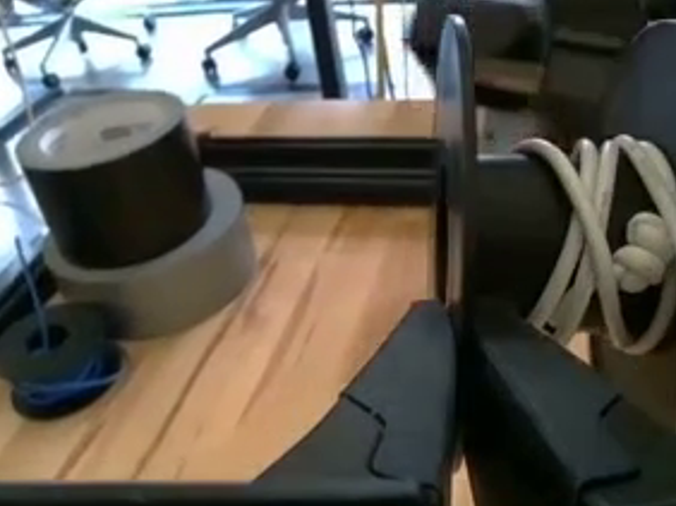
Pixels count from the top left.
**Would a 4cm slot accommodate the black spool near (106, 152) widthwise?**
no

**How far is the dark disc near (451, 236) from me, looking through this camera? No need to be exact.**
The depth of the dark disc near (451, 236) is 12cm.

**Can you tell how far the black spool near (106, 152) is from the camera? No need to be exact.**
From the lens, the black spool near (106, 152) is about 46cm away.

